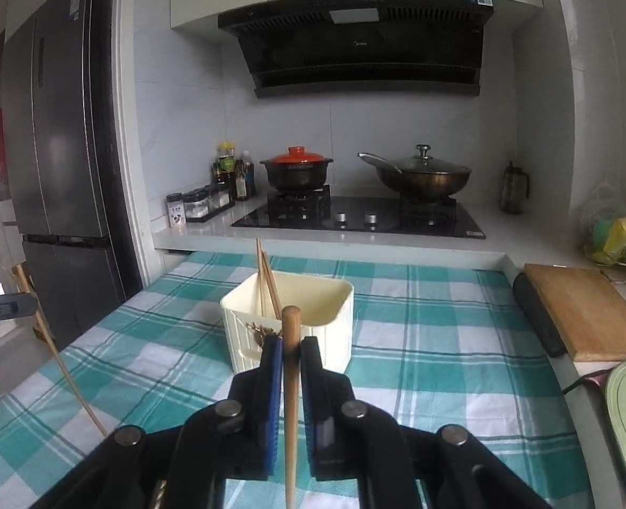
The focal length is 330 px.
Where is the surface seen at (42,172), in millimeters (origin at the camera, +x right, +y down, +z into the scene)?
(-1110, -347, 969)

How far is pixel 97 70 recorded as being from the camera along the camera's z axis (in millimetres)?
725

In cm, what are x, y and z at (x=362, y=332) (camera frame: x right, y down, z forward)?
(8.9, 13.7, 56.4)

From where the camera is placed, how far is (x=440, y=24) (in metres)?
0.84

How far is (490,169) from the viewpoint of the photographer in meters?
1.16

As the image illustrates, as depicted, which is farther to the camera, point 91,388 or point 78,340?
point 78,340

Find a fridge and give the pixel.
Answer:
[56, 156]

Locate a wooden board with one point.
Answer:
(585, 314)

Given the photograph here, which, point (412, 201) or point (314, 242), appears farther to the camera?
point (412, 201)

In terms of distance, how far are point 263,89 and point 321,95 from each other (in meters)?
0.24

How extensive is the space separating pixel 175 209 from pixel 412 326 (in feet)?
2.63

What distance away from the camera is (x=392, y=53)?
0.98 metres

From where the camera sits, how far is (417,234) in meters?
0.86

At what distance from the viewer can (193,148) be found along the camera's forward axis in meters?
1.15

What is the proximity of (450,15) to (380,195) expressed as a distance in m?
0.78

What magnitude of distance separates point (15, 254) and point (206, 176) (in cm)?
175.8

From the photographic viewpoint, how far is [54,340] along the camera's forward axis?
4.701ft

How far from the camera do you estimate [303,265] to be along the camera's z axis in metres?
0.82

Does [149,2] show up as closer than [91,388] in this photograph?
No
